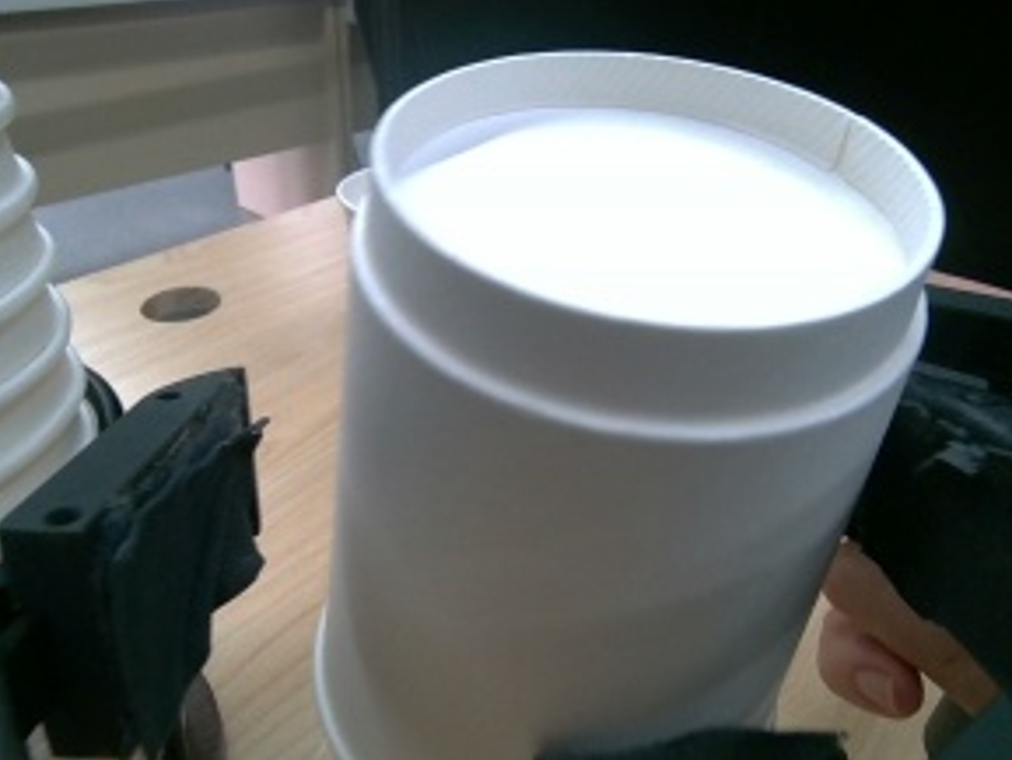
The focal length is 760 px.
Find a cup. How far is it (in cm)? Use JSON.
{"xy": [541, 320], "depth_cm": 6.8}
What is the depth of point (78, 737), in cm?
7.1
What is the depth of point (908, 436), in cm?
8.6
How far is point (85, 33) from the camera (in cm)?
146.1
